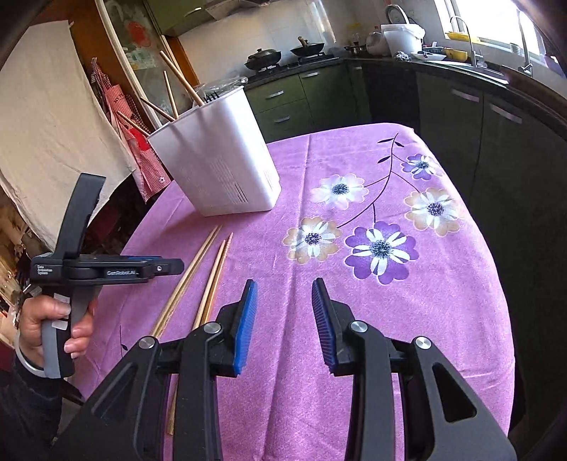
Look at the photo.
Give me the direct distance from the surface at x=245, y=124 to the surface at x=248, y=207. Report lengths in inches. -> 4.5 inches
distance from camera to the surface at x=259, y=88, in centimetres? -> 139.1 centimetres
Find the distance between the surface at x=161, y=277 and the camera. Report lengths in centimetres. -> 27.2 centimetres
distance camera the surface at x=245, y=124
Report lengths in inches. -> 8.4 inches
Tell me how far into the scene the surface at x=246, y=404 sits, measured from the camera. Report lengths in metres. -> 0.133 metres
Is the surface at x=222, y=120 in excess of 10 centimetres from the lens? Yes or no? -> Yes
